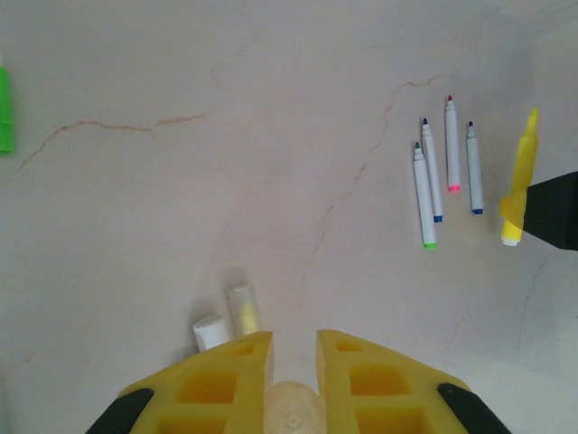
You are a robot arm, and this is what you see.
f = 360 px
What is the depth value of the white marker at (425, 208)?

288 millimetres

